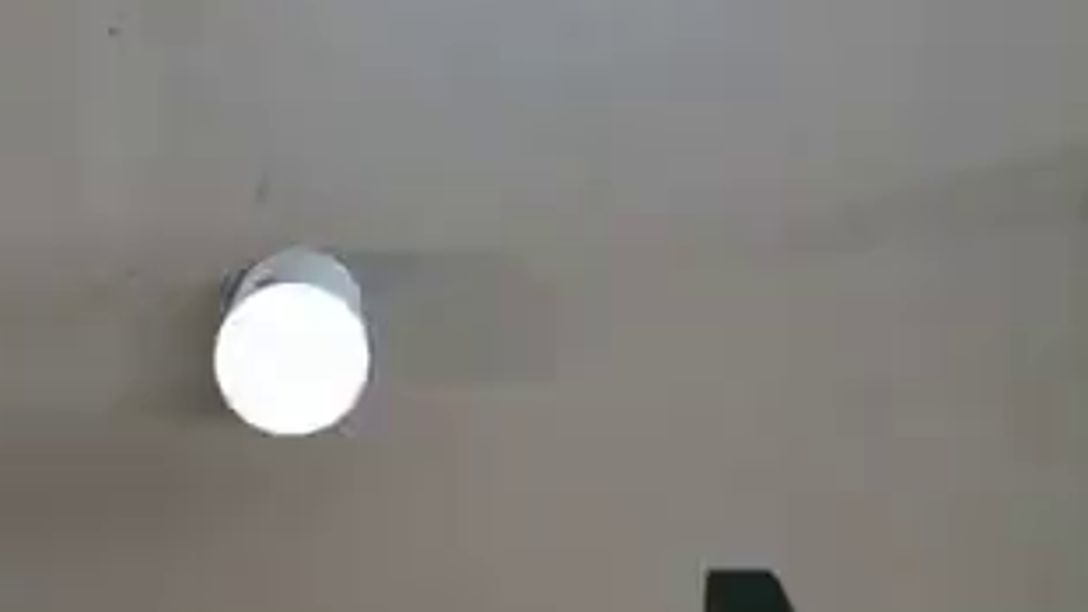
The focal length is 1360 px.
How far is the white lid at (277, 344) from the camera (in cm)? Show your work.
Real size ≈ 5.6 cm
Edges: (237, 304), (344, 410)
Apparent size = √((344 - 237)² + (410 - 304)²) = 151 px
Distance from the camera = focal length · real size / apparent size = 1360 · 5.6 / 151 = 50.4 cm
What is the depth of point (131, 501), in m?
0.618
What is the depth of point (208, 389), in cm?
61.8
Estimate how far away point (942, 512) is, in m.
0.632
